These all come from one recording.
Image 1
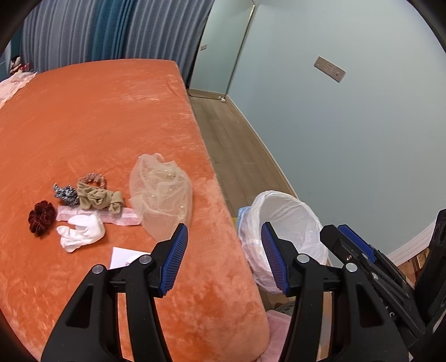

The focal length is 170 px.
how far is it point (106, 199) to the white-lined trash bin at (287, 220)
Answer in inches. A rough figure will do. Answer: around 20 in
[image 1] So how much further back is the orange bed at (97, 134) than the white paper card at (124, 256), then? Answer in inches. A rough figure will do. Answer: around 6 in
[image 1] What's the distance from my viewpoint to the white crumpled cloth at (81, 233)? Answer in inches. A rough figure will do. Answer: around 9 in
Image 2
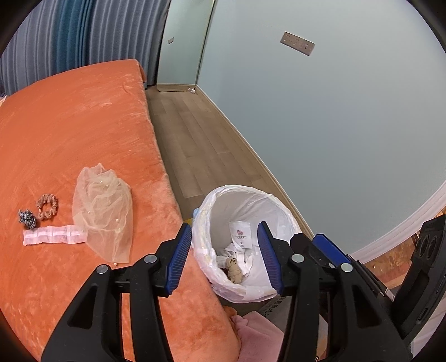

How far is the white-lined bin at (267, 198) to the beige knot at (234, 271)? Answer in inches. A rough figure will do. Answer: around 9 in
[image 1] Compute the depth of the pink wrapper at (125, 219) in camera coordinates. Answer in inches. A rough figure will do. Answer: around 12 in
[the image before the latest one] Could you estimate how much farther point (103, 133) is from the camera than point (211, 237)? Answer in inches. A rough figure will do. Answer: around 3 in
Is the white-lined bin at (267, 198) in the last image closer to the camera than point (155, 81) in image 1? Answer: yes
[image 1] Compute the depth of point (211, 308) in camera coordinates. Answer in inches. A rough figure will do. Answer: around 10 in
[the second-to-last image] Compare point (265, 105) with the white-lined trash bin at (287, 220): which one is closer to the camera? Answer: the white-lined trash bin at (287, 220)
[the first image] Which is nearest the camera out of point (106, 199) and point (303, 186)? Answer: point (106, 199)
